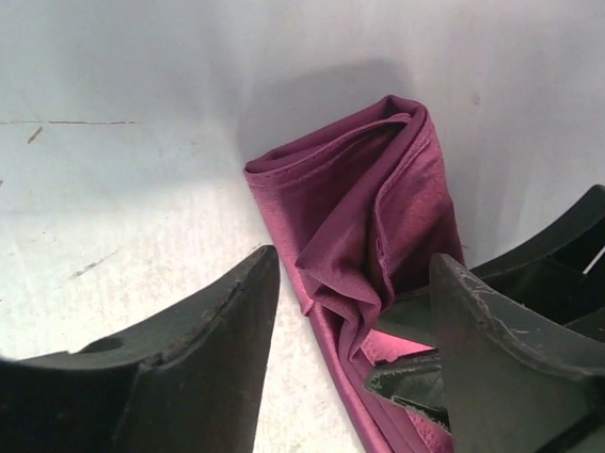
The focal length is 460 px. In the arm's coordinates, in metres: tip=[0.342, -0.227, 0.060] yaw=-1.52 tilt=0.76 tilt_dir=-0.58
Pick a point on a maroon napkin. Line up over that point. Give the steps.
Maroon napkin: at (349, 191)
Spot straight below the gripper: (332, 250)
Error right in the image ≈ 0.013 m
Error up in the image ≈ 0.017 m
Image right, in the arm's axes = (cos(yaw), sin(yaw)) = (cos(-1.52), sin(-1.52)) = (0.051, -0.999)
Image up, in the arm's axes = (-sin(yaw), cos(yaw)) = (0.999, 0.051)
Move = error right * image right + error up * image up = 0.013 * (0.051, -0.999) + 0.017 * (0.999, 0.051) = (0.018, -0.012) m
Target = tip + move = (0.342, -0.227) + (0.018, -0.012) = (0.360, -0.239) m
Distance to move = sqrt(0.018^2 + (-0.012)^2) = 0.022 m
Lined up before moving (within 0.02 m)? 0.022 >= 0.02, so no
